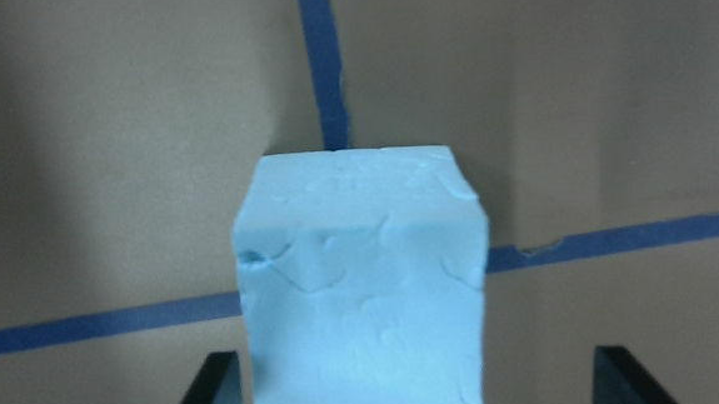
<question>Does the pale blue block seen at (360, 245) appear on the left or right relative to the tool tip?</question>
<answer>left</answer>
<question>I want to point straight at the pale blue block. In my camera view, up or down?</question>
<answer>up</answer>
